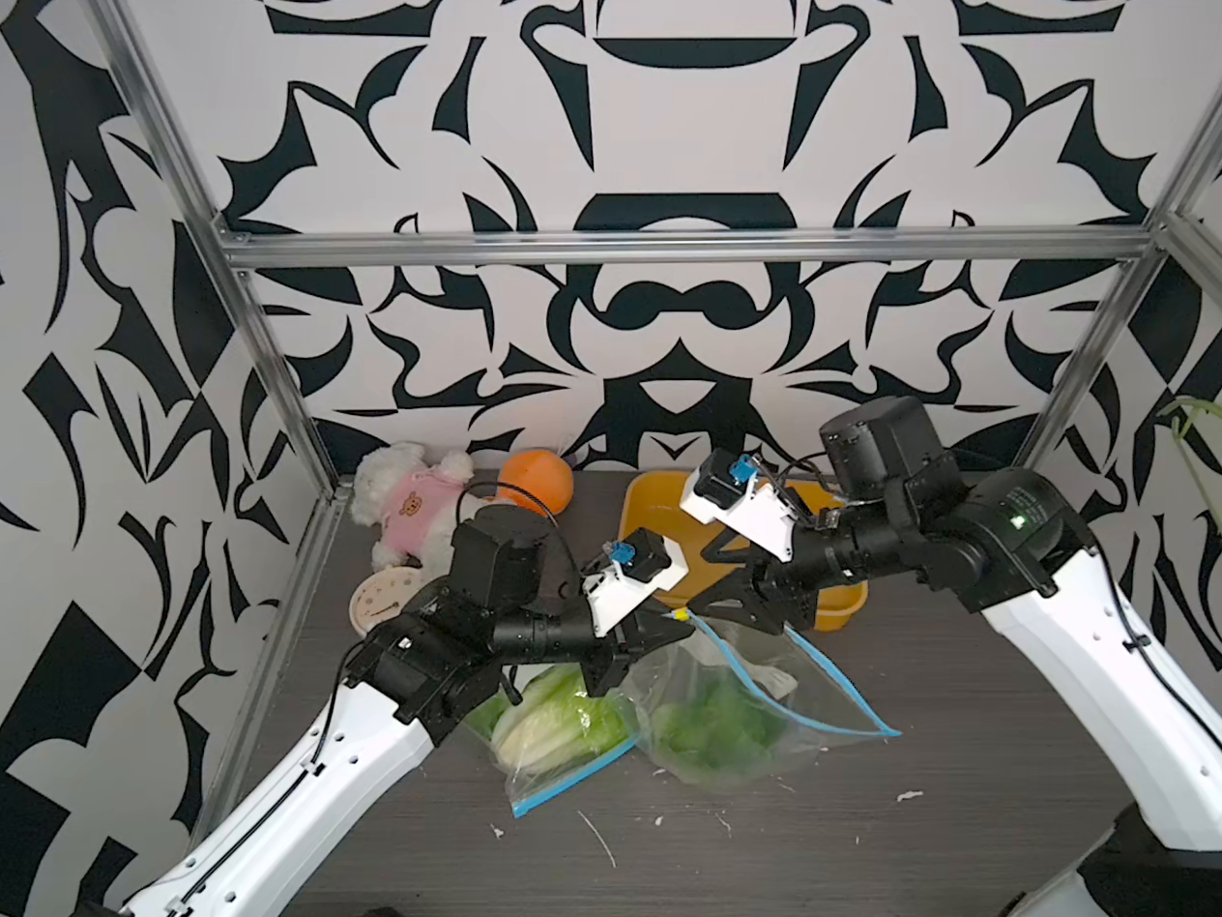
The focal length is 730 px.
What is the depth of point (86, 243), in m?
0.735
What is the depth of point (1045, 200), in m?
0.938
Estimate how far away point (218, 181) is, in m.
0.898
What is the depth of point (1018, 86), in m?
0.830
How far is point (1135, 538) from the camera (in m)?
1.010
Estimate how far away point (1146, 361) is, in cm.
99.1
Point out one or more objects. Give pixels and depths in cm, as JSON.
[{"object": "white plush toy pink shirt", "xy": [398, 489], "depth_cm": 108.8}]
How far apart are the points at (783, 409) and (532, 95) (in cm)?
57.2
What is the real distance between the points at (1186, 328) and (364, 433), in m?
1.162
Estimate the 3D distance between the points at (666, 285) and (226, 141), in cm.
55.9
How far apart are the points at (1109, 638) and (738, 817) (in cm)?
54.7
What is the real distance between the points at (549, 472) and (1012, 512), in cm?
79.4
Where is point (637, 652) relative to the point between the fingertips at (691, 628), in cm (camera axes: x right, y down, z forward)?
-4.8, 1.1, -8.1
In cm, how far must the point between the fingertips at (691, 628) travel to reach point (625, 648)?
10.3
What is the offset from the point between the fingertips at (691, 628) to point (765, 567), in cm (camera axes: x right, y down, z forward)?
4.8, -5.7, -10.5
